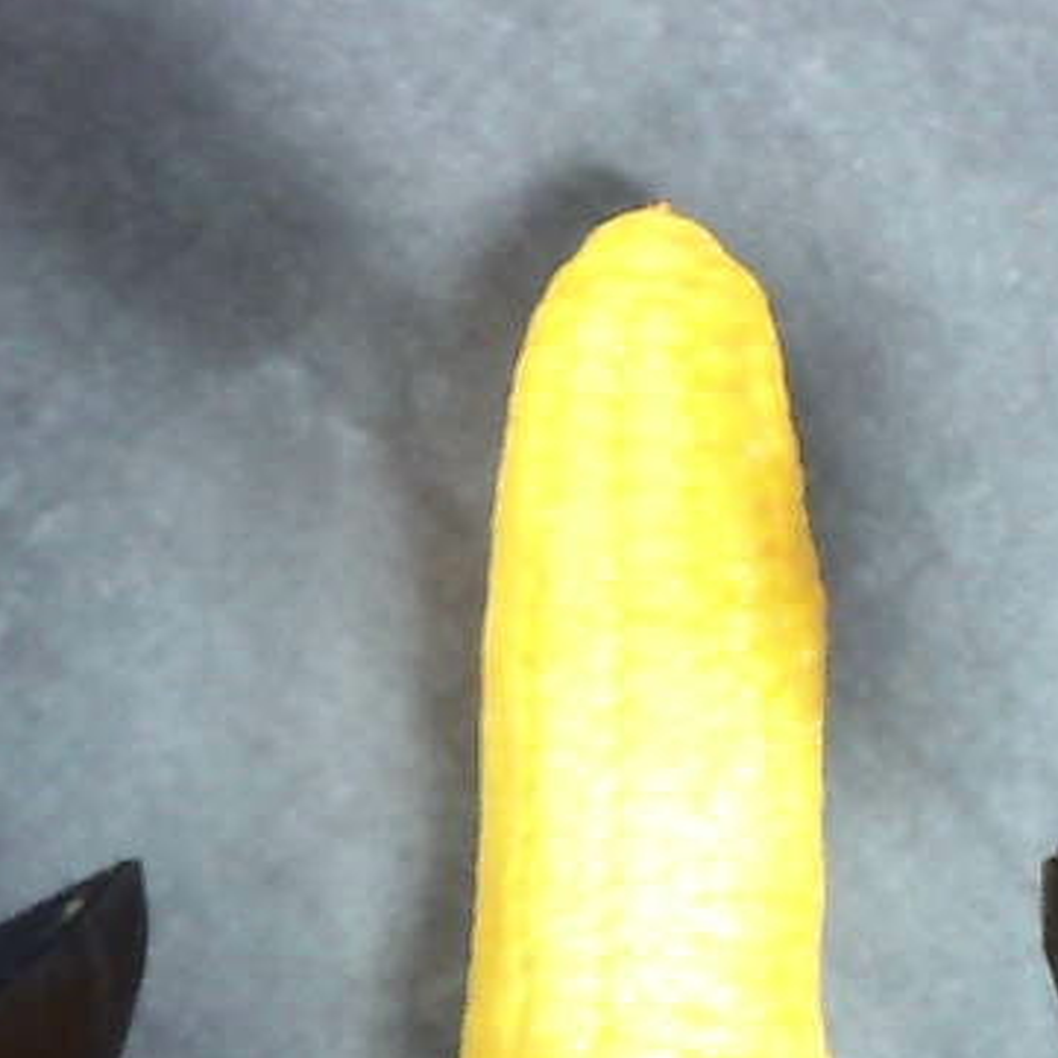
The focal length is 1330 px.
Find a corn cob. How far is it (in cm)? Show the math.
Location: (652, 807)
Endpoints: (482, 767), (822, 767)
Apparent span = 822 - 482 = 340 px
Physical span: about 4.0 cm
Distance from the camera = focal length * physical span / apparent span = 1330 * 4.0 / 340 = 15.6 cm
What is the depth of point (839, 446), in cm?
18.3
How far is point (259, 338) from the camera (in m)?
0.176
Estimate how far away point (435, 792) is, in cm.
18.3
